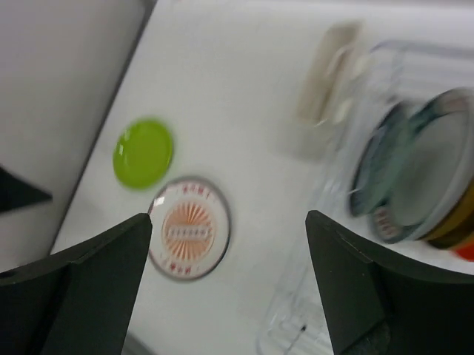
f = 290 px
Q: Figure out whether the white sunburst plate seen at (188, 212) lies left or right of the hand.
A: Left.
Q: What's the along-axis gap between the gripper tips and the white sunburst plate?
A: 20.9 centimetres.
